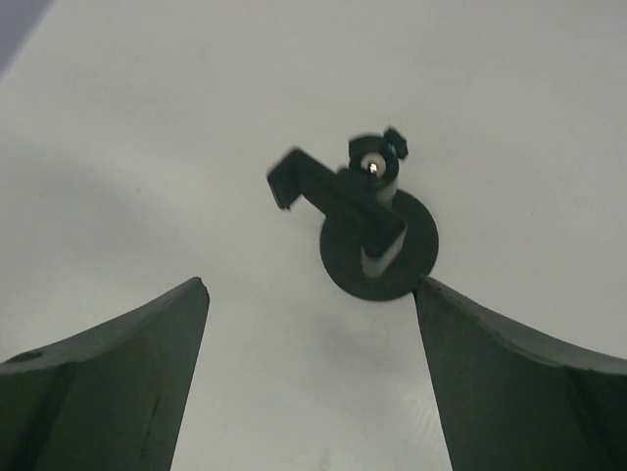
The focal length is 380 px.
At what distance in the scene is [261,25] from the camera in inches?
18.52

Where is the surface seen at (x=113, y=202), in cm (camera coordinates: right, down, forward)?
(-23.2, -4.4, 43.7)

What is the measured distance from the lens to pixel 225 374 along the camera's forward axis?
1.195ft

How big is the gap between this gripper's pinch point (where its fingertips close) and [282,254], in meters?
0.239

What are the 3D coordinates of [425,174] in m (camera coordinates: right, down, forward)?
(0.112, -0.067, 0.384)

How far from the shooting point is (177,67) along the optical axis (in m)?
0.475

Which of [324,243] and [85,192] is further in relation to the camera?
[85,192]

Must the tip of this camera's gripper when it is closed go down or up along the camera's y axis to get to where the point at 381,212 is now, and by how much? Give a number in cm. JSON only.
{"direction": "up", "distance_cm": 3.1}

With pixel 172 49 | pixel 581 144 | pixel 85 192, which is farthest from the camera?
pixel 172 49

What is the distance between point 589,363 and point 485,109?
38.2 cm

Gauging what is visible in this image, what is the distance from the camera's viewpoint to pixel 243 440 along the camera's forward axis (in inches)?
13.62

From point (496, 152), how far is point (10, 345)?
1.807ft

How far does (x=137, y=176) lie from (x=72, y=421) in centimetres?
42.2

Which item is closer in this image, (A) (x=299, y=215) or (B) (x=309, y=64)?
(A) (x=299, y=215)

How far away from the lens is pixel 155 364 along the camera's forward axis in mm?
101

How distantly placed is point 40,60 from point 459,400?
65.7 cm

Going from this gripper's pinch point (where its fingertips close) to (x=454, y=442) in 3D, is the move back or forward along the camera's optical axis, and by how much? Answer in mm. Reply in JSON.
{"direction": "back", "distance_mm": 40}

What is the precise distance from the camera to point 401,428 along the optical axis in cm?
32.7

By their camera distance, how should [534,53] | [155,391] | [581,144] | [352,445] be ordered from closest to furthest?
[155,391] → [352,445] → [581,144] → [534,53]

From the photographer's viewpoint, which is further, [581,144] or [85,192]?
[85,192]

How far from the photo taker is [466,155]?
1.254ft

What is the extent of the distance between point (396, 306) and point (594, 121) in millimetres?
266

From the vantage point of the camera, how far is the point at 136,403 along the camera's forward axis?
9.1 cm

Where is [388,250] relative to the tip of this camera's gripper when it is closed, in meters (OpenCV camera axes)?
(0.036, -0.013, 0.032)

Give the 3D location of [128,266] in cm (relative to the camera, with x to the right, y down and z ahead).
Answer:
(-20.1, 2.8, 41.2)

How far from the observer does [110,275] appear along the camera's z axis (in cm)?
41.3

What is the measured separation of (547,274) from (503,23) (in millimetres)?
278
